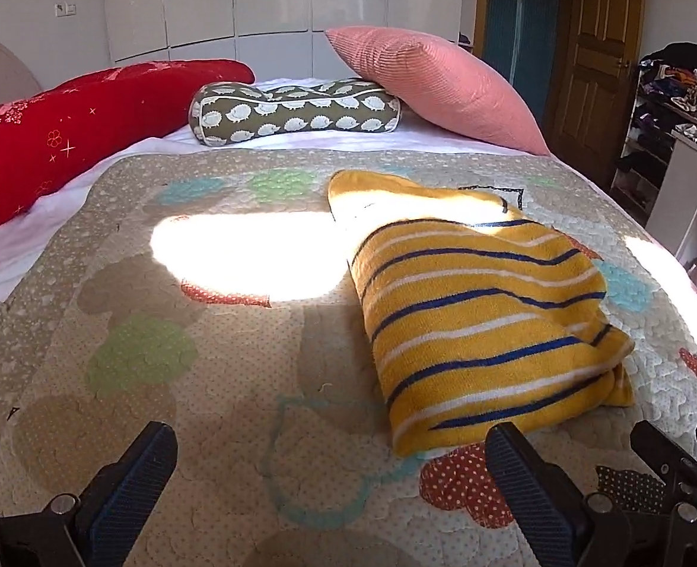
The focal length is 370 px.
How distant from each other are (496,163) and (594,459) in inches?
20.73

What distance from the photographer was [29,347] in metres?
0.23

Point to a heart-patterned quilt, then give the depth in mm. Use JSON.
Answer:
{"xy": [144, 345], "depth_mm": 246}

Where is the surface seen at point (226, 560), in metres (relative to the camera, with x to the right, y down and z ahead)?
(-0.058, 0.132, 0.131)

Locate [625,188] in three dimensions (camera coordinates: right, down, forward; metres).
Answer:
(1.750, -0.645, 1.765)

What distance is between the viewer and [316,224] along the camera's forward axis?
0.38 meters

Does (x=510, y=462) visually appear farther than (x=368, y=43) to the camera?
No

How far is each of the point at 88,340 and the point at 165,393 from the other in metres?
0.10

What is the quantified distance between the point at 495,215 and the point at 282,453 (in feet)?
0.83

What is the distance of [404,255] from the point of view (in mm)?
239

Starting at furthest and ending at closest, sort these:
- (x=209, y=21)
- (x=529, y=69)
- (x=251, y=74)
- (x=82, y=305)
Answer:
(x=529, y=69)
(x=209, y=21)
(x=251, y=74)
(x=82, y=305)

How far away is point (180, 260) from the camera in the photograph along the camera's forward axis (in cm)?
33.3

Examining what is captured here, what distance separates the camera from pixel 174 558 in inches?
4.97

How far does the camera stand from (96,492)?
0.189ft

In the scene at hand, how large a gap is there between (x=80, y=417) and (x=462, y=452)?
0.25 meters

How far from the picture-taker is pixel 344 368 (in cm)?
23.8

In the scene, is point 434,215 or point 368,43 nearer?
point 434,215

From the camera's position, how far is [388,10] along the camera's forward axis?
1.63 meters
